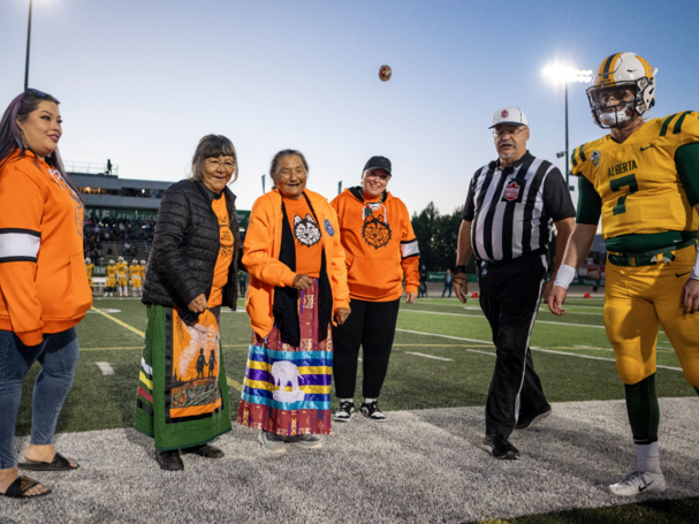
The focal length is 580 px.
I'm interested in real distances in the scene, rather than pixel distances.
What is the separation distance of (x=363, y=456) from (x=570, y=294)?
109 feet

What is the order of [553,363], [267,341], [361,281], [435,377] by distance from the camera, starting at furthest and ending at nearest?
[553,363]
[435,377]
[361,281]
[267,341]

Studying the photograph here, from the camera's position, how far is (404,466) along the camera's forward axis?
11.1 feet

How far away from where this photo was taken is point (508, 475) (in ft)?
11.0

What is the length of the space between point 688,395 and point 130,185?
234 ft

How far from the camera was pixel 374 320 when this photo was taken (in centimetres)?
490

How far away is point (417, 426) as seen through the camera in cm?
437

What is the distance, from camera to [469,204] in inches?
179

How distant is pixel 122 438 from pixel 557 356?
6.52m

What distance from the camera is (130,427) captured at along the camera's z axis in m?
4.08

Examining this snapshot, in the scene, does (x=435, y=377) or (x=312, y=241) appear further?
(x=435, y=377)

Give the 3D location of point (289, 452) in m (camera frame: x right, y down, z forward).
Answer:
(-0.39, 1.21, 3.71)

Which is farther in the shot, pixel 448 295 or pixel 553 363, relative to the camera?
pixel 448 295

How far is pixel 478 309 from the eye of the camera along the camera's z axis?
19803 mm

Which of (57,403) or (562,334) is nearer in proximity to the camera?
(57,403)

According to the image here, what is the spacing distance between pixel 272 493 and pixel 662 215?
2.35m

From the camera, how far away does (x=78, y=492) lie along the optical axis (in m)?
2.78

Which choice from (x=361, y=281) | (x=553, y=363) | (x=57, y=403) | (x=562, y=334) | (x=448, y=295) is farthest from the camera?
(x=448, y=295)

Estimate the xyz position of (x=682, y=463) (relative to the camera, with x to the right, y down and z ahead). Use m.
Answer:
(1.93, 1.18, 3.67)

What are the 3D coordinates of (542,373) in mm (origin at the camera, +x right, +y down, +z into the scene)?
(2185, 1274, 6983)

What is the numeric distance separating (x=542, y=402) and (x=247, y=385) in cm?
220

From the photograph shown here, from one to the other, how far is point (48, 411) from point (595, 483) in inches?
117

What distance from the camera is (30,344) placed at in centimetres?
244
